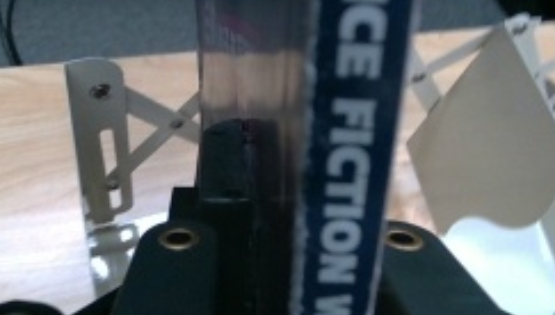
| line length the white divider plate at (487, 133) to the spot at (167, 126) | 0.184 m |
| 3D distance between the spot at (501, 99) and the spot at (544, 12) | 1.317 m |
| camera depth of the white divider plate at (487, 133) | 0.303 m |
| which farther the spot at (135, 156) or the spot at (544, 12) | The spot at (544, 12) |
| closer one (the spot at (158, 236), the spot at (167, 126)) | The spot at (158, 236) |
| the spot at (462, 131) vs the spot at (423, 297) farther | The spot at (462, 131) |
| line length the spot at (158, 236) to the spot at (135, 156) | 0.210 m |
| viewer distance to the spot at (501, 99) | 0.289 m |
